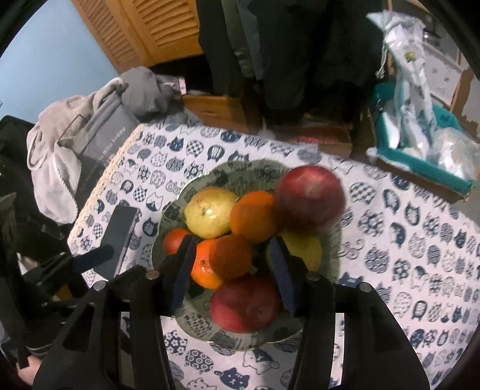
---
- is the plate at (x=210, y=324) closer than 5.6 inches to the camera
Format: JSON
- {"estimate": false}
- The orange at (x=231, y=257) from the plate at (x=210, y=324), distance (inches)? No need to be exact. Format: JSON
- {"estimate_in": 5}
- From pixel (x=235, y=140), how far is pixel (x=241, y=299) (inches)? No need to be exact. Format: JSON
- {"estimate_in": 10}
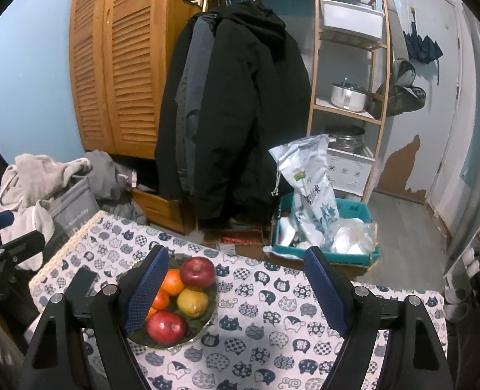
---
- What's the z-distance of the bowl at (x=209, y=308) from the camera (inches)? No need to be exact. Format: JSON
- {"estimate_in": 14}
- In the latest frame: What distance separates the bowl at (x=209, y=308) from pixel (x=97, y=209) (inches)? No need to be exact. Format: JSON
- {"estimate_in": 23}
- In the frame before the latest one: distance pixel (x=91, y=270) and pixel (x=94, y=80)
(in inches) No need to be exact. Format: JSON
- {"estimate_in": 41}
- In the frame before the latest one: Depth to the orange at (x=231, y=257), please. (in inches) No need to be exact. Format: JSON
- {"estimate_in": 7}
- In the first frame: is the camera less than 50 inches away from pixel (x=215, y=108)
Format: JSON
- {"estimate": true}
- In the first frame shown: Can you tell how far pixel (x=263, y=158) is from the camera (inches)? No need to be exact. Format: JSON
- {"estimate_in": 12}
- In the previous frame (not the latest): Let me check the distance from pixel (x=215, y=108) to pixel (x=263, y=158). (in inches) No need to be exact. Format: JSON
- {"estimate_in": 22}
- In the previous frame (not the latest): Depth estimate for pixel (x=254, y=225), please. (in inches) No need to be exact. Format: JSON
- {"estimate_in": 7}
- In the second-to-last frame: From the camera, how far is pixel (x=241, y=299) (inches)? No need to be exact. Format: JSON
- {"estimate_in": 6}
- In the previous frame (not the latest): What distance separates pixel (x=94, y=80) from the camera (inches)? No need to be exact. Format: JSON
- {"estimate_in": 27}
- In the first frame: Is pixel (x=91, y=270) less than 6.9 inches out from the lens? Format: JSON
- {"estimate": false}
